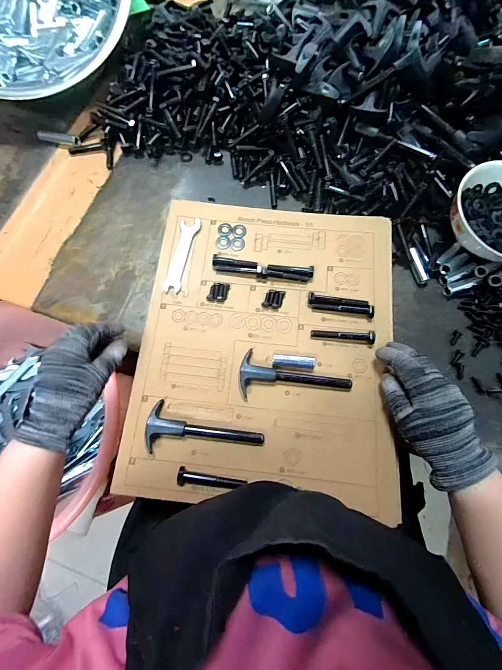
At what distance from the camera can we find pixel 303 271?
396 mm

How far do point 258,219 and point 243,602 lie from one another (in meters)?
0.40

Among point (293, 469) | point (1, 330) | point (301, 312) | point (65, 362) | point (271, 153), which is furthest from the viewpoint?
point (1, 330)

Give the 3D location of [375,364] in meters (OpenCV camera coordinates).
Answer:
(0.149, 0.035, 0.375)

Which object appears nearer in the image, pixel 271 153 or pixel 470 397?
pixel 470 397

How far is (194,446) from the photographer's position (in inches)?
13.95

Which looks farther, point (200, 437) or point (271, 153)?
point (271, 153)

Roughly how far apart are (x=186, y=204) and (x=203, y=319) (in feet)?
0.57

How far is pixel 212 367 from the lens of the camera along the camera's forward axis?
0.38 m

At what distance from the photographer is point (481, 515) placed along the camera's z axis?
29.5 centimetres

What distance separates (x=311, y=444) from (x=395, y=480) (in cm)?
10.0

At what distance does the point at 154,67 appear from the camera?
0.45 meters

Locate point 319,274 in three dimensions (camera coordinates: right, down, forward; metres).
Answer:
(0.091, -0.082, 0.408)

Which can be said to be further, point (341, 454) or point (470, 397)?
point (470, 397)

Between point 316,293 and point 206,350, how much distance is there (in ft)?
0.52

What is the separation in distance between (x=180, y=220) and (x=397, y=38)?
0.39 meters

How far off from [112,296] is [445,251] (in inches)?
18.74

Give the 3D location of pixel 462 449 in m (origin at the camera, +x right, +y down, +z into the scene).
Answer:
(0.197, 0.106, 0.297)

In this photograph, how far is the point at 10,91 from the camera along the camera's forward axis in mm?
438

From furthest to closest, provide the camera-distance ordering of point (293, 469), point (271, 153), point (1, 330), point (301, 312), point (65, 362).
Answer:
point (1, 330) > point (271, 153) > point (301, 312) > point (293, 469) > point (65, 362)

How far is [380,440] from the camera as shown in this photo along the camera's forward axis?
35.7cm

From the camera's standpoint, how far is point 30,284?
0.43 m

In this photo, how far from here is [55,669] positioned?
0.16 meters
